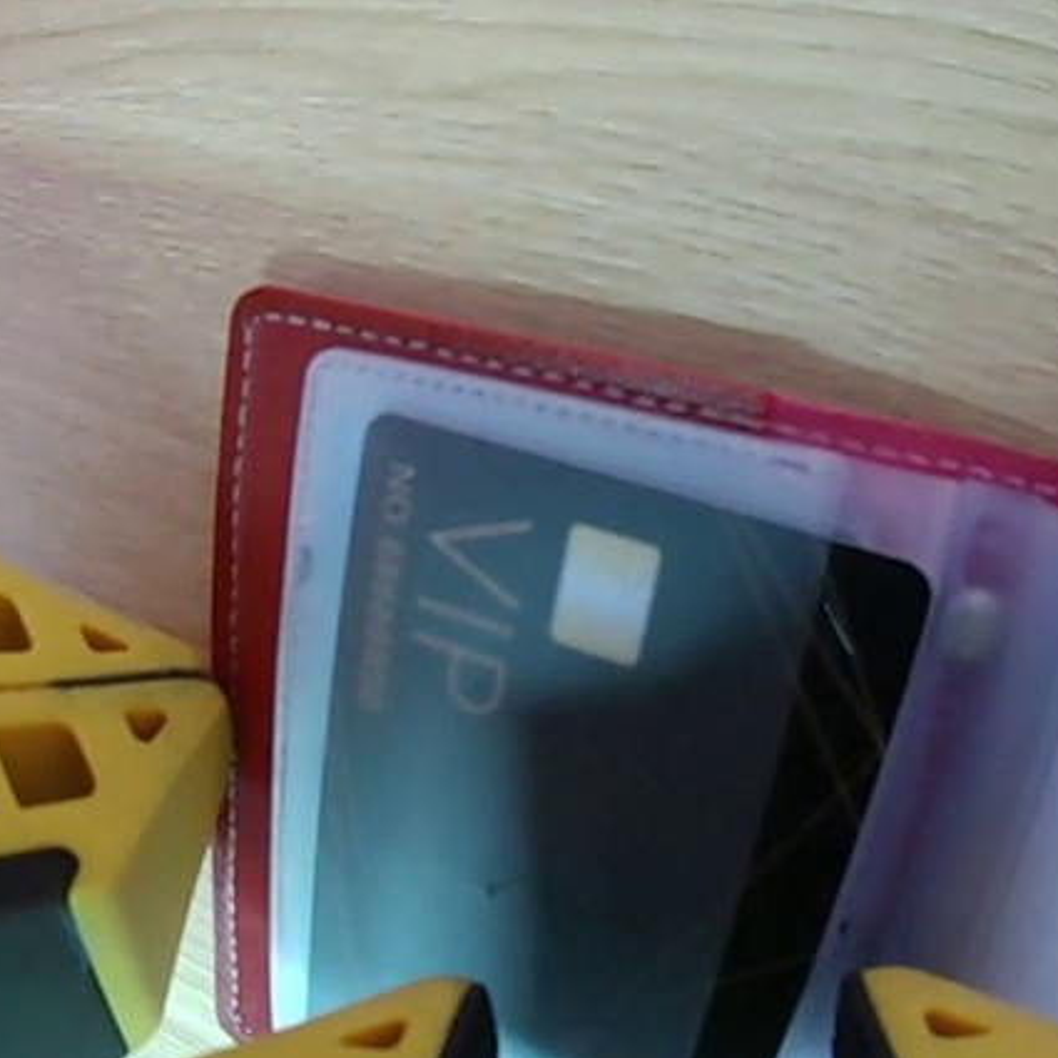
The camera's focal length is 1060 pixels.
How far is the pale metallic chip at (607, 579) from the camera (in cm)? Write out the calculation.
Actual size ≈ 1.1 cm
Opposite edges: (590, 656), (617, 537)
Size in pixels = sqrt((617 - 590)^2 + (656 - 537)^2) = 122 px
Distance = focal length * actual size / size in pixels = 1060 * 1.1 / 122 = 9.6 cm
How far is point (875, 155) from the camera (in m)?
0.089
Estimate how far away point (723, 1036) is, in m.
0.097
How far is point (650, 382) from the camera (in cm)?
9.7
